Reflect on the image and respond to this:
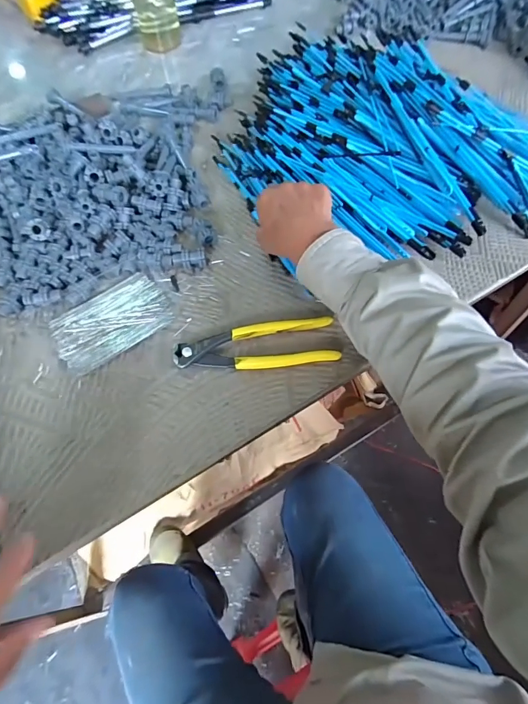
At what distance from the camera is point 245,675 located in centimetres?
50.0

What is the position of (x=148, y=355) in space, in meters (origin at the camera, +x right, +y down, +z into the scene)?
(-0.121, 0.004, 0.428)

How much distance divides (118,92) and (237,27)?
0.905ft

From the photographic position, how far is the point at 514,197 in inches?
17.28

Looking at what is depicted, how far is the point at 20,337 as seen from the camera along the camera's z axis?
43.9cm

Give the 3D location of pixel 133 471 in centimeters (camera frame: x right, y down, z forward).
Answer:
(-11.9, 10.9, 37.1)

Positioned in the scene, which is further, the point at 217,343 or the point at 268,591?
the point at 268,591

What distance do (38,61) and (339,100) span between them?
55.4 centimetres

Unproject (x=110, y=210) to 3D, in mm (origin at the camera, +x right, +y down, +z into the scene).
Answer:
(-182, -167, 477)

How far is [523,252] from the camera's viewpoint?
473mm

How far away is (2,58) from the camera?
694 millimetres

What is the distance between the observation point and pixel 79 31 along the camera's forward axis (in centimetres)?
67.5

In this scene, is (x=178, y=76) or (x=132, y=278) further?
(x=178, y=76)

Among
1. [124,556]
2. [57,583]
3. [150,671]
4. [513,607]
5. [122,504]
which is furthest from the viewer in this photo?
[57,583]

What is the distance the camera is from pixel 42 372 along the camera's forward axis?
420 millimetres

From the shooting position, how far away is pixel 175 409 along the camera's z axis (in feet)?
1.311

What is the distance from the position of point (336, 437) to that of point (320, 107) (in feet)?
2.360

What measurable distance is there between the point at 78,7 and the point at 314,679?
102.3 cm

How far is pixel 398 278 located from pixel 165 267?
0.272 metres

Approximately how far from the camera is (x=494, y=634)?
0.211m

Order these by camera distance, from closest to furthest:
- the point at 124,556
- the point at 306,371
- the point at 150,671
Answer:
1. the point at 306,371
2. the point at 150,671
3. the point at 124,556

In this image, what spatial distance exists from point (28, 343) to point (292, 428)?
2.165 ft
